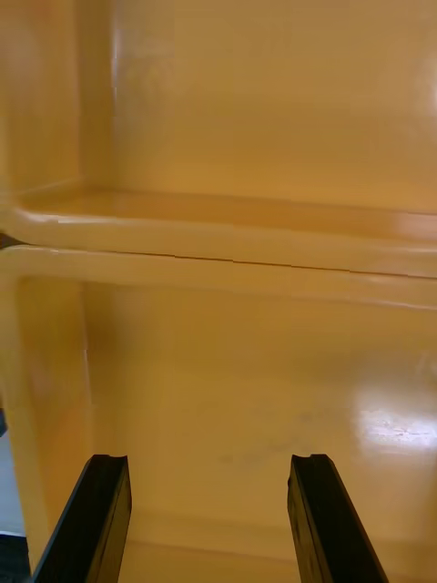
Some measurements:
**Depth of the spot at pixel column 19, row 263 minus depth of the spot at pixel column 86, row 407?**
-10.4 centimeters

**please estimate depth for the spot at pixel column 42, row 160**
16.9 centimeters

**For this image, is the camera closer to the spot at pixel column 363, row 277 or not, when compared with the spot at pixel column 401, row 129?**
Yes

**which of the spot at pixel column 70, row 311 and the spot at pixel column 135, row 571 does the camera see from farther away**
The spot at pixel column 135, row 571

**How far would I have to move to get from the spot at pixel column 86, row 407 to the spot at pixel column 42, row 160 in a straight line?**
17.8 centimeters

